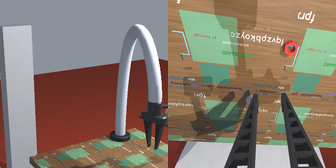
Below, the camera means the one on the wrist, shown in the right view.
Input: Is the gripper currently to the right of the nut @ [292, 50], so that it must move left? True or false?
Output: False
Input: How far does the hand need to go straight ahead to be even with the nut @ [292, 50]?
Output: Around 8.5 cm to go.
